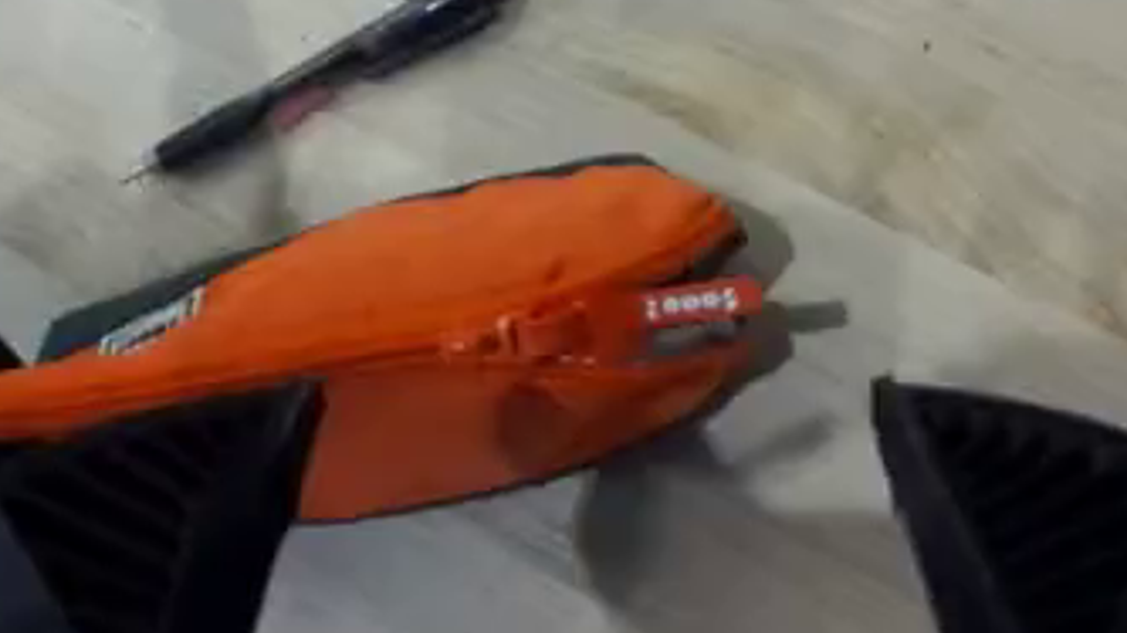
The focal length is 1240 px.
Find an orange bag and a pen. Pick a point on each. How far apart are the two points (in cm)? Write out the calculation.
Orange bag: at (509, 316), depth ≈ 28.0 cm
Pen: at (455, 8), depth ≈ 37.8 cm
Difference across the image ≈ 9.5 cm
Depth difference = 37.8 - 28.0 = 9.8 cm
Total distance = √(difference across the image² + depth difference²) = √(9.5² + 9.8²) = 13.6 cm
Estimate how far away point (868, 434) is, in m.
0.35
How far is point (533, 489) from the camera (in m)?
0.37
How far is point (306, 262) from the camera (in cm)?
31.5
